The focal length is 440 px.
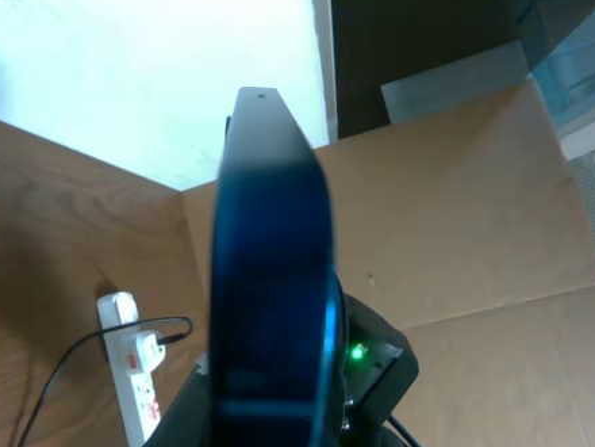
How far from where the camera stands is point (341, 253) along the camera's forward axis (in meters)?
0.917

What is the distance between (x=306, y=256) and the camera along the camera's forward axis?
55 millimetres

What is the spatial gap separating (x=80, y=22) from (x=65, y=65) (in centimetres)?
6.6

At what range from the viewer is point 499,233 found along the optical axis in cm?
88.5

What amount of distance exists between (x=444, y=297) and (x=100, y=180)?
2.189ft

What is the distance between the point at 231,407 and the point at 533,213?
94.0 cm

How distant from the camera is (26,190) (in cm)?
46.0

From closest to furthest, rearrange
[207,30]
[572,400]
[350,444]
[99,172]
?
[350,444], [207,30], [99,172], [572,400]

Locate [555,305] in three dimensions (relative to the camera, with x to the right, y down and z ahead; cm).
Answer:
(47.4, 15.2, 86.7)

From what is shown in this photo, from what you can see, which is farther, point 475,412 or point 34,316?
point 475,412

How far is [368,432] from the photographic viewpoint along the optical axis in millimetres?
283

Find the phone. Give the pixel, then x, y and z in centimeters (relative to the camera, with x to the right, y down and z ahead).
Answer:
[272,253], at (-0.3, 0.4, 5.4)

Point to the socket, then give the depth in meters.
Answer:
(122,367), 0.526 meters

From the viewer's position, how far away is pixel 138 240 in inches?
28.03

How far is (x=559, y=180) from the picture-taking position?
88.0 centimetres

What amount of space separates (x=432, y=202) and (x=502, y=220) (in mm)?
132

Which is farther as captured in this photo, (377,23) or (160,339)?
(377,23)

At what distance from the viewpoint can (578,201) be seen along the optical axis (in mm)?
873

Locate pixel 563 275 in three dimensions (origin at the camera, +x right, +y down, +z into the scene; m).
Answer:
(0.489, 0.097, 0.869)
